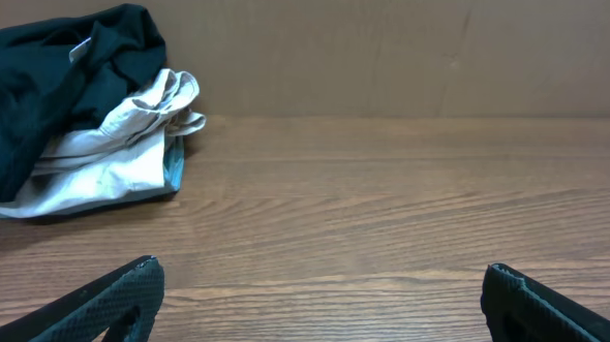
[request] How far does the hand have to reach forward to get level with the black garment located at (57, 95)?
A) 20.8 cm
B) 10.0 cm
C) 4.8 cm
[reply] A
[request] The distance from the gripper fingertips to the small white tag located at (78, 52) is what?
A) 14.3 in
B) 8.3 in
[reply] A
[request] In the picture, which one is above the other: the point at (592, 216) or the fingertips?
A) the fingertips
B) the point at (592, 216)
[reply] B
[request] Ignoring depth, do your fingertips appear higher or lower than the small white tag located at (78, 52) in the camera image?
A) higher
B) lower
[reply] B
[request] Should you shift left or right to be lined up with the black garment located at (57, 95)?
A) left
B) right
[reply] A
